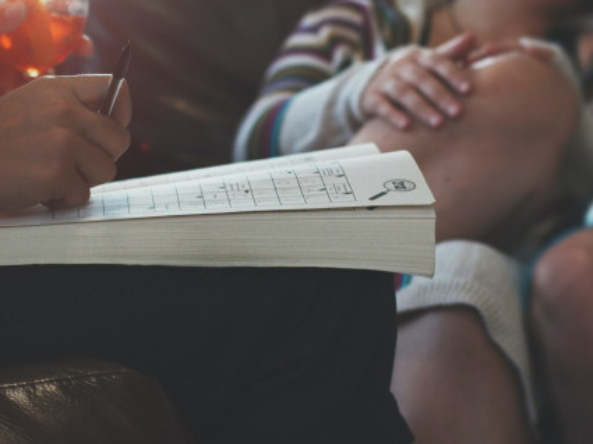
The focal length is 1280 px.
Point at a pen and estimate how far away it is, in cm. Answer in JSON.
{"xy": [116, 81], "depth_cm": 78.8}
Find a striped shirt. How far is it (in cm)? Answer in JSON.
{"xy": [328, 71], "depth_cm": 139.2}
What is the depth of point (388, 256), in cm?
78.0
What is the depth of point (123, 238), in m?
0.767
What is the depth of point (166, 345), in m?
0.798
